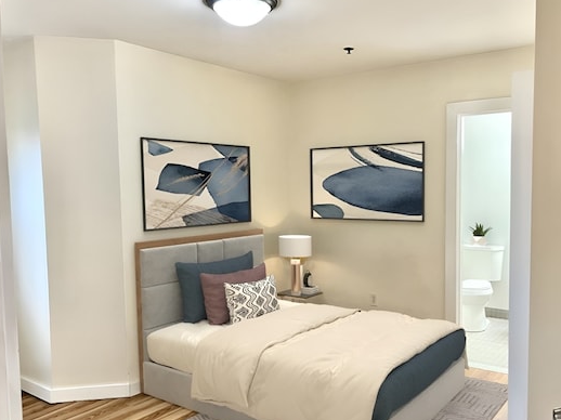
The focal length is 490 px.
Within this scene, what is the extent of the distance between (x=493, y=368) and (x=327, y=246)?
75.2 inches

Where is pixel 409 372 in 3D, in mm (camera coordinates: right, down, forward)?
(741, 933, 2754)

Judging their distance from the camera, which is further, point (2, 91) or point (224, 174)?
point (224, 174)

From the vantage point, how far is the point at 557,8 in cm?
166

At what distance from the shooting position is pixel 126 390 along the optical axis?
12.0ft

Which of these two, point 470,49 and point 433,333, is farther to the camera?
point 470,49

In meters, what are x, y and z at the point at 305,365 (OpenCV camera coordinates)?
(0.15, 0.88, 2.75)

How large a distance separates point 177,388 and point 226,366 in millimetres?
649

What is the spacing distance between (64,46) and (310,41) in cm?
173

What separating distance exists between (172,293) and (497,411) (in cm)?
250

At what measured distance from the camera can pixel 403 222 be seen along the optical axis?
4.51m

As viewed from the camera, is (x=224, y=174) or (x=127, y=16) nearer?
(x=127, y=16)

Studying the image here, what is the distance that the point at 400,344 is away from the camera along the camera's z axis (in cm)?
298

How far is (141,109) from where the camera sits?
379 centimetres

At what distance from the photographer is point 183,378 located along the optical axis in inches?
134

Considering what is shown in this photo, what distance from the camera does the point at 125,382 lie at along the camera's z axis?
368cm

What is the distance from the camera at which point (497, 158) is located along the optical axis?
572 centimetres

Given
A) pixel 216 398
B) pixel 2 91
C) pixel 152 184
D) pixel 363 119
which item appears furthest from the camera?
pixel 363 119

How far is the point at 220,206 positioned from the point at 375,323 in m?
1.77

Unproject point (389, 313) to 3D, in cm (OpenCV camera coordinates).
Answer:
(84, 80, 373)

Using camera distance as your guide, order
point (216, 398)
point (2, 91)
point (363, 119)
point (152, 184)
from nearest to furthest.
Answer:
point (2, 91)
point (216, 398)
point (152, 184)
point (363, 119)

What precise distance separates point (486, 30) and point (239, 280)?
2.59 metres

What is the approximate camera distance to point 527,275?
7.37 ft
